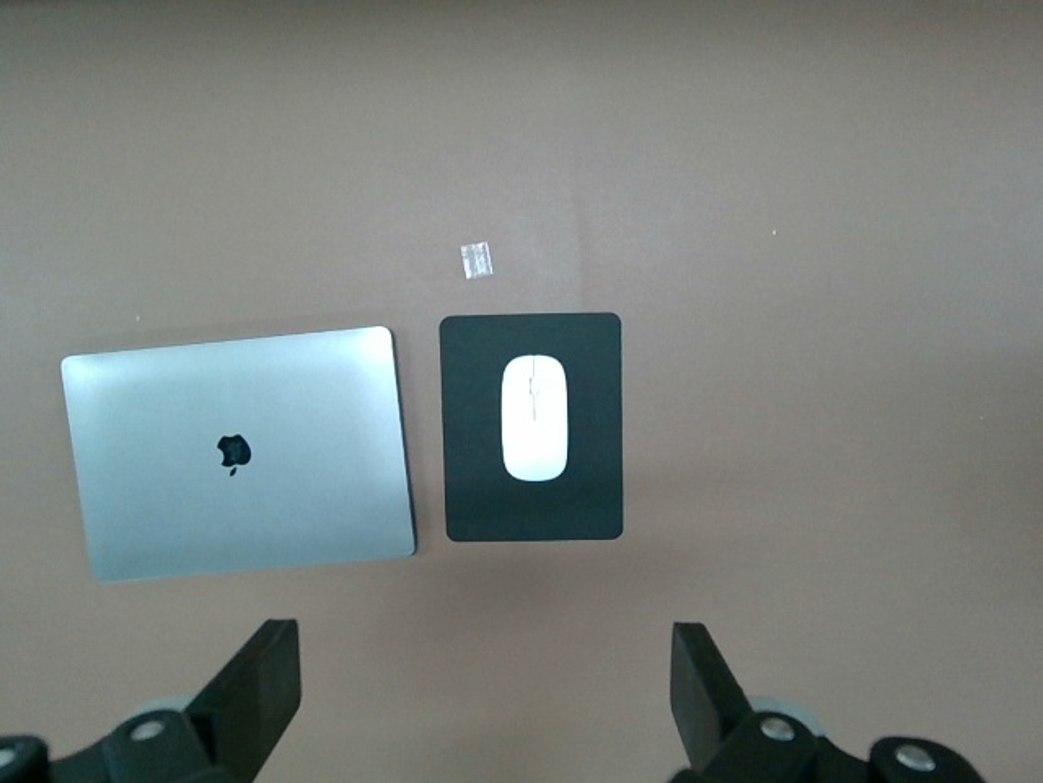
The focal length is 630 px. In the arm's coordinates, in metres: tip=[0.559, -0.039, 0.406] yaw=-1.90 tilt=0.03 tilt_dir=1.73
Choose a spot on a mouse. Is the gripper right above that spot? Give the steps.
Mouse: pixel (533, 392)
Going straight down, the gripper lands at: (528, 421)
Error right in the image ≈ 0.005 m
Error up in the image ≈ 0.026 m
Image right, in the arm's axes = (cos(yaw), sin(yaw)) = (cos(-1.90), sin(-1.90)) = (-0.323, -0.946)
Image up, in the arm's axes = (-sin(yaw), cos(yaw)) = (0.946, -0.323)
Move = error right × image right + error up × image up = 0.005 × (-0.323, -0.946) + 0.026 × (0.946, -0.323) = (0.023, -0.013) m
Goal = tip + move = (0.559, -0.039) + (0.023, -0.013) = (0.582, -0.052) m
Distance to move = √(0.023² + (-0.013)²) = 0.026 m
Lined up (within 0.02 m)? 0.026 ≥ 0.02, so no
